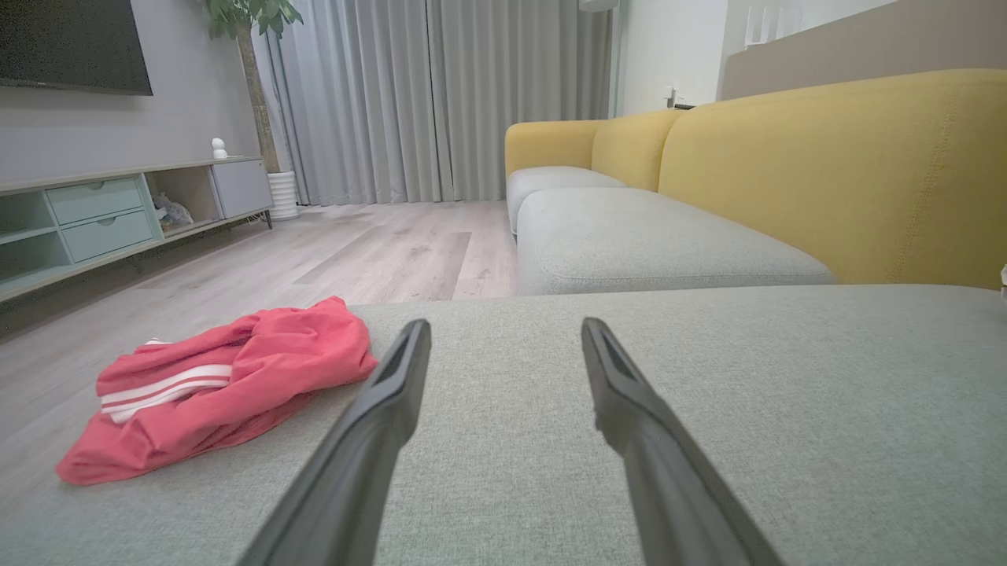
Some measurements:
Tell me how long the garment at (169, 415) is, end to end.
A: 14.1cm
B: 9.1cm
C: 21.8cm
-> C
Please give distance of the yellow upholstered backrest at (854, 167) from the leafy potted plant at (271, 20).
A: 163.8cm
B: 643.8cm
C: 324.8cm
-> C
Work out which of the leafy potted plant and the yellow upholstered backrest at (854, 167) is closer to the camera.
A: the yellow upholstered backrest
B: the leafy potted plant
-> A
